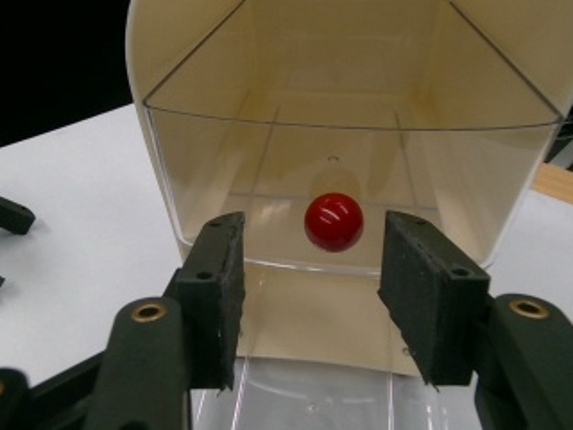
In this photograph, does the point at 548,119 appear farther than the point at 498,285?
No

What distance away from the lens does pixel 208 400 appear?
0.213m

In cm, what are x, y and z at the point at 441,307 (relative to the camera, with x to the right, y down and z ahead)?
(2.9, 1.7, 7.4)

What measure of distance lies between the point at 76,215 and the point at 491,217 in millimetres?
328

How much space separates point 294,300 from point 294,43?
0.188m

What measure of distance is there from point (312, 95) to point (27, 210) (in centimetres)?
25.2

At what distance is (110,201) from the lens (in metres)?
0.355

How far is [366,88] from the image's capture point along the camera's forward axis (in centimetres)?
30.5

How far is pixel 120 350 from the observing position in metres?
0.059

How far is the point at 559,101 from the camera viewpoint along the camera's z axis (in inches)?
4.38

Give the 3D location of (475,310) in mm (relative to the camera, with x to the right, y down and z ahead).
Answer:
(35, 18, 73)

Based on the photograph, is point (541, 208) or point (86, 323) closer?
point (86, 323)

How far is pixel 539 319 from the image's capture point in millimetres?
66

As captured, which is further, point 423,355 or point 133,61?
point 133,61

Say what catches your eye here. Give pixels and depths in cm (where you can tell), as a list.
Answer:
- white tabletop [65,260]: 29.8 cm
- clear plastic panel [305,396]
- red knob [332,219]

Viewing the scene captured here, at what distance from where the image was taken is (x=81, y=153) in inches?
16.68

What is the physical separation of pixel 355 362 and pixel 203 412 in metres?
0.089

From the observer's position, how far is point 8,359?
23.4cm
